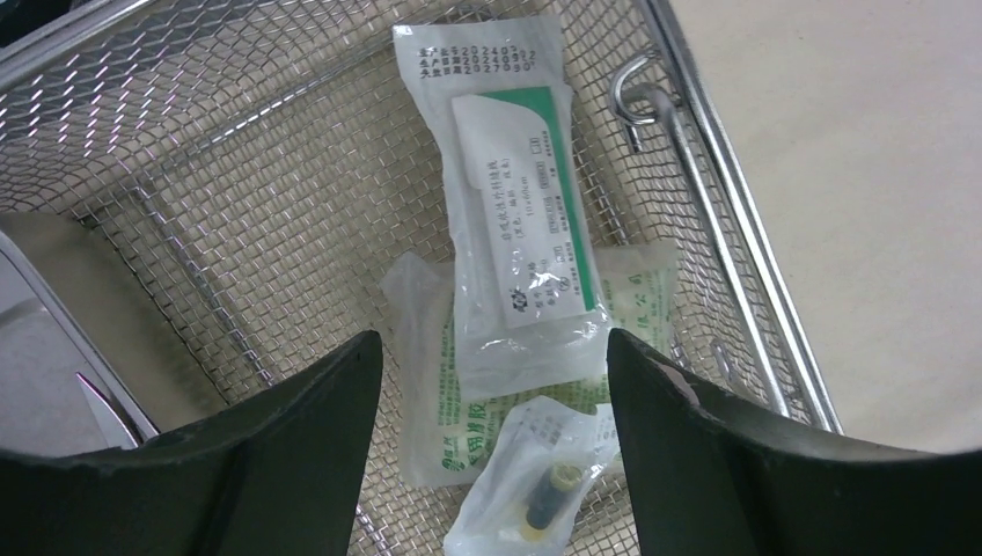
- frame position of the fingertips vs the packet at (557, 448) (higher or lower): higher
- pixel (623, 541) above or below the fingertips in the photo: below
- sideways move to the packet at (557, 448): right: 22mm
